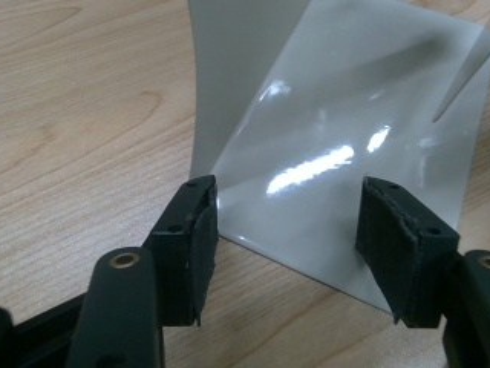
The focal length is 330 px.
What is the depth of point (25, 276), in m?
0.10
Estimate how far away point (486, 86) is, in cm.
13.9
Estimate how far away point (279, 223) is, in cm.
11.1
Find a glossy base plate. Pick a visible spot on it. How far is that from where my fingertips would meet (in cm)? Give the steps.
Where the fingertips would meet: at (288, 203), depth ≈ 11.2 cm
Glossy base plate: at (337, 124), depth ≈ 12.8 cm
Forward = object depth - fingertip depth = 12.8 - 11.2 = 1.6 cm
Right of the fingertips ≈ 2.1 cm
Down from the fingertips ≈ -2.9 cm
Total distance = √(forward² + right² + down²) = √(1.6² + 2.1² + (-2.9)²) = 3.9 cm
